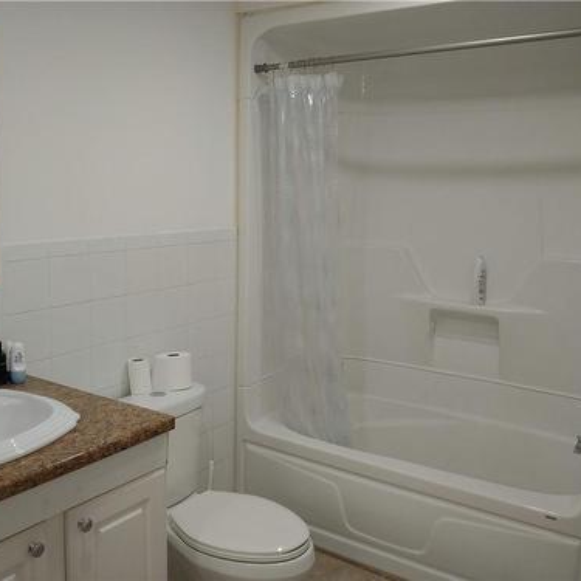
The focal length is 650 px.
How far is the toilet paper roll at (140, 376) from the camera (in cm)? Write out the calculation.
Opposite edges: (138, 357), (140, 395)
True span: about 13.2 cm
Span in pixels = sqrt((140 - 138)^2 + (395 - 357)^2) = 38 px
Depth = focal length * true span / span in pixels = 650 * 13.2 / 38 = 225.8 cm
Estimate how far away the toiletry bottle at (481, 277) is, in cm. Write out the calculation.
Opposite edges: (480, 255), (480, 305)
True span: about 23.1 cm
Span in pixels = 305 - 255 = 50 px
Depth = focal length * true span / span in pixels = 650 * 23.1 / 50 = 300.3 cm
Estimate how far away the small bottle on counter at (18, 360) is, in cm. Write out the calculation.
Opposite edges: (16, 341), (18, 383)
True span: about 12.1 cm
Span in pixels = sqrt((18 - 16)^2 + (383 - 341)^2) = 42 px
Depth = focal length * true span / span in pixels = 650 * 12.1 / 42 = 187.3 cm
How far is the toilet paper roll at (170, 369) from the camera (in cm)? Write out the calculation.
Opposite edges: (173, 351), (173, 391)
True span: about 14.5 cm
Span in pixels = 391 - 351 = 40 px
Depth = focal length * true span / span in pixels = 650 * 14.5 / 40 = 235.6 cm
